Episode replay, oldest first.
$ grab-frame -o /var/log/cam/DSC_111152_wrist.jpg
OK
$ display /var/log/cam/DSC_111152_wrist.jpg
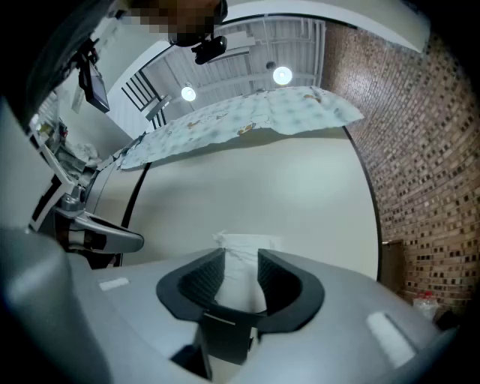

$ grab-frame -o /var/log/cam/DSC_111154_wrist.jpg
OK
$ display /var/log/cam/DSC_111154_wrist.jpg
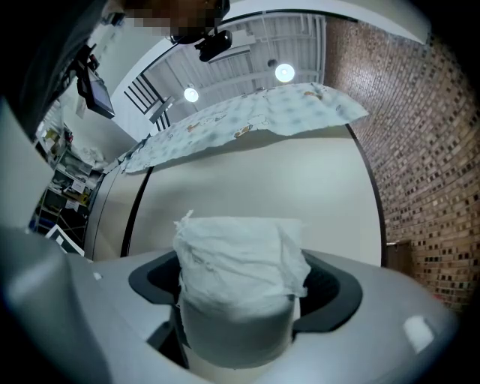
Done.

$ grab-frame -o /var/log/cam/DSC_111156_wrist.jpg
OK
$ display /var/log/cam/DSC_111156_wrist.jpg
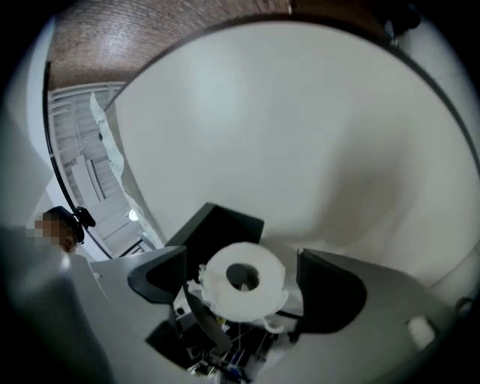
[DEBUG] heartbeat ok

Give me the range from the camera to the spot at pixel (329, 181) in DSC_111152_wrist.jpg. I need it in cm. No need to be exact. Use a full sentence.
The distance between the lens and the spot at pixel (329, 181) in DSC_111152_wrist.jpg is 21 cm.
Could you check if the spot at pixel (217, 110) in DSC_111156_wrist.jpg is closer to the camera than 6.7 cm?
No.
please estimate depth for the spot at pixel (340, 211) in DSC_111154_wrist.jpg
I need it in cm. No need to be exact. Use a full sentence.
The camera's distance to the spot at pixel (340, 211) in DSC_111154_wrist.jpg comes out to 17 cm.
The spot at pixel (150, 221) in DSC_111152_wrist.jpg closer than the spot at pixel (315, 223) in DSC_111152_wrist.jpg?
No.
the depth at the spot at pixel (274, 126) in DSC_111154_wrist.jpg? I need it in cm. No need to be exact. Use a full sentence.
The spot at pixel (274, 126) in DSC_111154_wrist.jpg sits 29 cm from the camera.
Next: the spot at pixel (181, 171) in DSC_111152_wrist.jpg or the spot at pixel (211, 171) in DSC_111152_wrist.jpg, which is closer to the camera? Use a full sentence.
Of the spot at pixel (181, 171) in DSC_111152_wrist.jpg and the spot at pixel (211, 171) in DSC_111152_wrist.jpg, nearest the camera position is the spot at pixel (211, 171) in DSC_111152_wrist.jpg.
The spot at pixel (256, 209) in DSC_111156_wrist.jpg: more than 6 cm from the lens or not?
Yes.
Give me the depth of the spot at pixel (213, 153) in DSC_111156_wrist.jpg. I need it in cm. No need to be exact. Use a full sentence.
The camera is separated from the spot at pixel (213, 153) in DSC_111156_wrist.jpg by 13 cm.
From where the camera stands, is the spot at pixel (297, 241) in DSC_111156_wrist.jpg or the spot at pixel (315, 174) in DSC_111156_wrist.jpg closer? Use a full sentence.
Between the spot at pixel (297, 241) in DSC_111156_wrist.jpg and the spot at pixel (315, 174) in DSC_111156_wrist.jpg, the one closer to the camera is the spot at pixel (315, 174) in DSC_111156_wrist.jpg.
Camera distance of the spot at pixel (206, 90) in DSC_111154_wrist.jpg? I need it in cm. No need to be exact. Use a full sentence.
The camera's distance to the spot at pixel (206, 90) in DSC_111154_wrist.jpg comes out to 296 cm.
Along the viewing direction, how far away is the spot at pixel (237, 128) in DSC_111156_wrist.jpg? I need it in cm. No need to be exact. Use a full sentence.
The camera's distance to the spot at pixel (237, 128) in DSC_111156_wrist.jpg comes out to 10 cm.
